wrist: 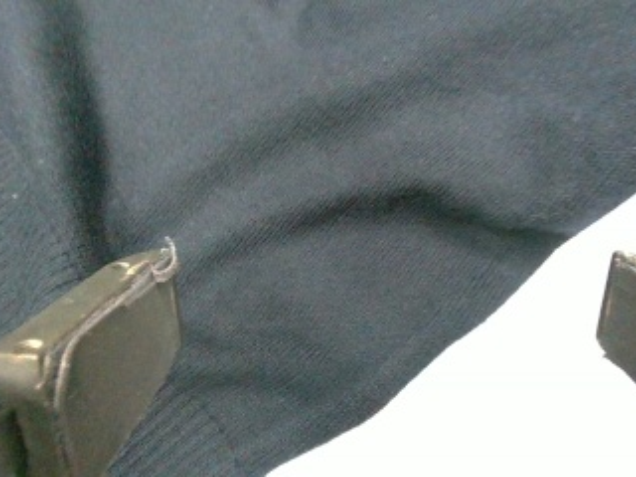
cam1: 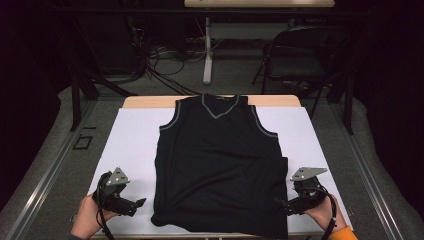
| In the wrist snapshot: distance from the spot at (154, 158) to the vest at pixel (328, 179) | 2.6 in. |
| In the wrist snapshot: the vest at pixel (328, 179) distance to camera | 6.0 in. |
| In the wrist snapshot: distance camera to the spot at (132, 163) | 6.6 in. |
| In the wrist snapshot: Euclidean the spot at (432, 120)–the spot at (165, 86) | 4.2 in. |
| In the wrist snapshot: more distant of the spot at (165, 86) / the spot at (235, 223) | The spot at (165, 86). |
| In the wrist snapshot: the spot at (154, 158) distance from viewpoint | 6.6 in. |
